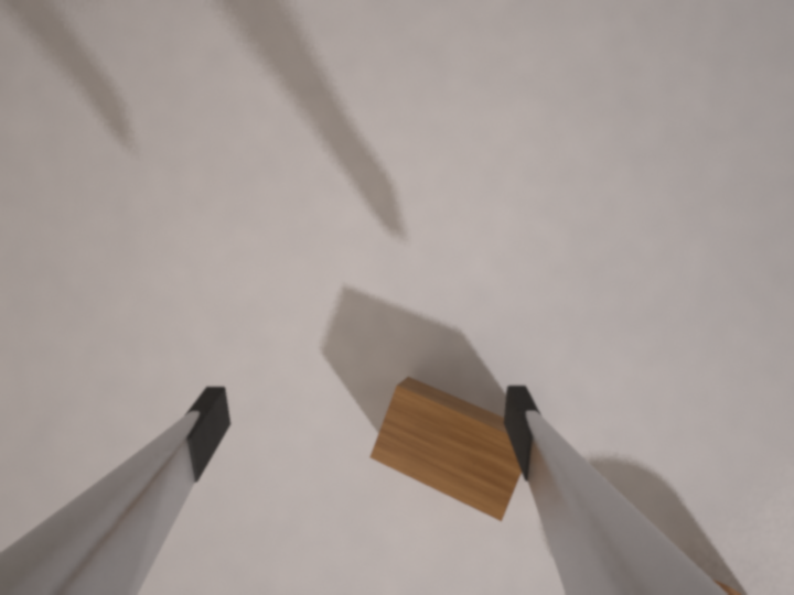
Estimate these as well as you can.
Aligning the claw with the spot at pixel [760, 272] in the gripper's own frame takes 14 cm right and 4 cm up.
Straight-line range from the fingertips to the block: 4 cm.
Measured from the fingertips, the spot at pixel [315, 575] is 11 cm away.
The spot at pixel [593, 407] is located 9 cm from the end effector's fingertips.
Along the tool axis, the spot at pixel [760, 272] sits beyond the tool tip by 3 cm.
